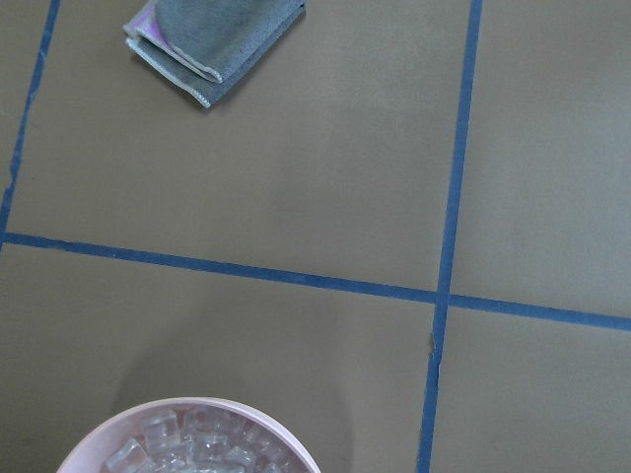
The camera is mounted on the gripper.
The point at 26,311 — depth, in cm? about 41 cm
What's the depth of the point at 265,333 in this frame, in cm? about 39 cm
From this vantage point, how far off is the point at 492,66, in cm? about 40 cm
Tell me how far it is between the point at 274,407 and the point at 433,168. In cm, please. about 24 cm
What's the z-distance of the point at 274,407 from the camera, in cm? about 38 cm
